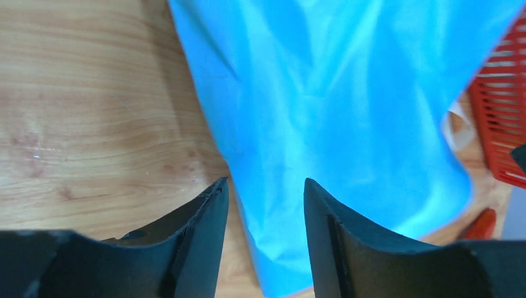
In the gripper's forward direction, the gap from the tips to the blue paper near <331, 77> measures 73 mm.
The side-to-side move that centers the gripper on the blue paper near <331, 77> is 44 mm to the right.
